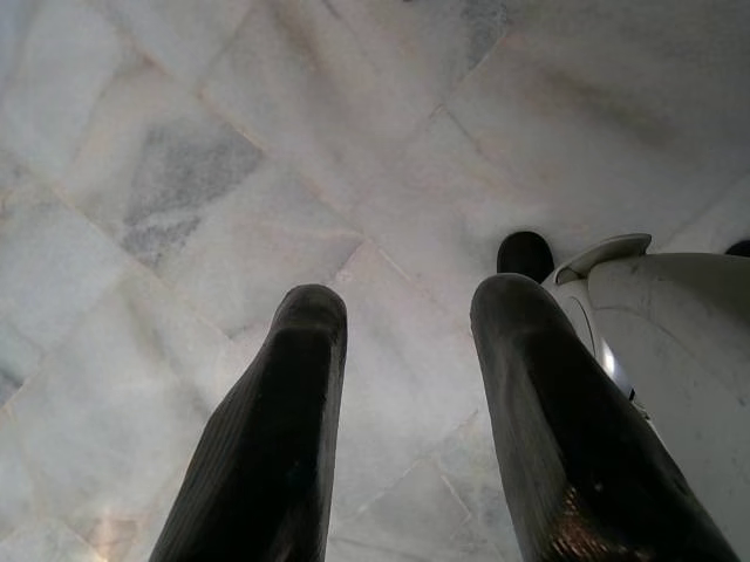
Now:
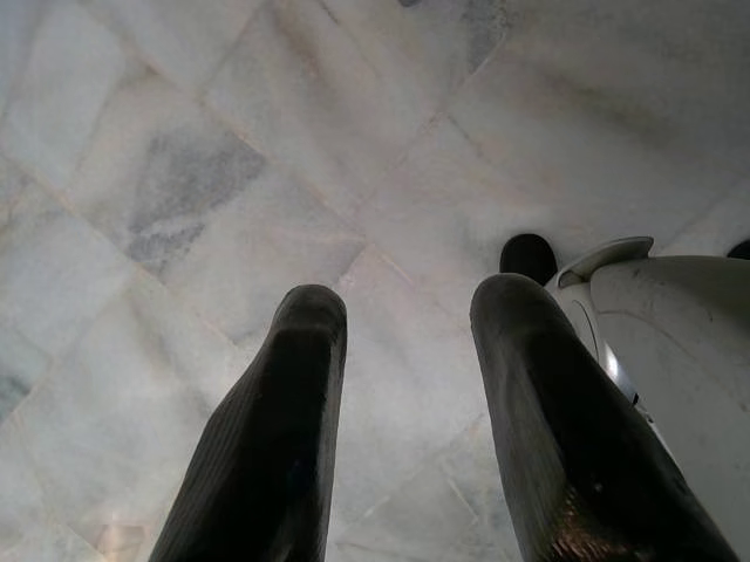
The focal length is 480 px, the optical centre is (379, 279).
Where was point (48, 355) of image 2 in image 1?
[41, 348]
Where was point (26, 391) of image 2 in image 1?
[18, 384]
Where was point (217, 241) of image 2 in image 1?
[213, 235]
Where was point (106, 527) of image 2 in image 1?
[98, 521]
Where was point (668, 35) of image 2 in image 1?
[668, 34]
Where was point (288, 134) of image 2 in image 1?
[286, 127]
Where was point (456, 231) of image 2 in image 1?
[454, 227]
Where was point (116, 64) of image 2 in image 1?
[113, 55]
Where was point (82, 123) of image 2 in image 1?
[78, 114]
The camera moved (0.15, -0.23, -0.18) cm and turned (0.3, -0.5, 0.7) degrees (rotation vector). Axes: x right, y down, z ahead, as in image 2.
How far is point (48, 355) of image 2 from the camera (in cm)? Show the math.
Match in image 1: (41, 348)
Lens distortion: small
Without the rotation = (41, 348) rotated by (-0.3, 0.5, -0.7) degrees = (48, 354)
Disparity in y = 354 - 355 = -1 px, too small to triangulate
Depth: about 76.7 cm
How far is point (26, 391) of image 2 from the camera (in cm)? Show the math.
Match in image 1: (18, 384)
Lens distortion: small
Without the rotation = (18, 384) rotated by (-0.3, 0.5, -0.7) degrees = (25, 390)
Disparity in x = 25 - 26 = -1 px, too small to triangulate
Depth: about 78.3 cm
